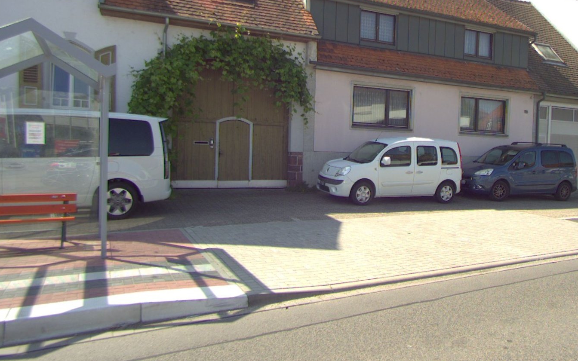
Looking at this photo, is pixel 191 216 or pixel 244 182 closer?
pixel 191 216

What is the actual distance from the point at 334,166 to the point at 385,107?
4006mm

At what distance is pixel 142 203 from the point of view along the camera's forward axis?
10098 mm

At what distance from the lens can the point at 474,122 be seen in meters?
15.0

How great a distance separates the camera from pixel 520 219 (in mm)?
9116

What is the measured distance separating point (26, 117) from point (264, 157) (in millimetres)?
7140

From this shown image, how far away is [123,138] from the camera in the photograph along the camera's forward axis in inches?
338

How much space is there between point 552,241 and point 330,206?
4.86 m

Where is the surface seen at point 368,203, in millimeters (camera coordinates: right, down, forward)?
(2067, 591, 10863)

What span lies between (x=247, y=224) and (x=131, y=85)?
223 inches

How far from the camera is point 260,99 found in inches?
507

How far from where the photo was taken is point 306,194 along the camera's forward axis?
11.9m

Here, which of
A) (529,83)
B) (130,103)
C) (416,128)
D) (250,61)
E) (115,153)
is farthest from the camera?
(529,83)

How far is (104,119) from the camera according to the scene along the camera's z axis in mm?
5654

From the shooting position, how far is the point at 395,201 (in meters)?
11.2

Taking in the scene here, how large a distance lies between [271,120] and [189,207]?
4.36 m

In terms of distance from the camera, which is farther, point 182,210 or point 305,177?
point 305,177

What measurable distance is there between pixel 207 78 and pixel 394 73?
591 cm

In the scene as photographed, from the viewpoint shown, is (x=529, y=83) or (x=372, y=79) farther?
(x=529, y=83)

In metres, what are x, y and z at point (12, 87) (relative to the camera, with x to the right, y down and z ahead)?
(-6.55, -2.16, 10.91)

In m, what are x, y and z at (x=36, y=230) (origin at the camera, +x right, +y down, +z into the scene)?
(-4.00, 0.75, 7.39)

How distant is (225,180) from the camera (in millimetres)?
12759

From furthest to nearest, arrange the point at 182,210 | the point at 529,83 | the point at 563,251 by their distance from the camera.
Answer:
the point at 529,83 → the point at 182,210 → the point at 563,251
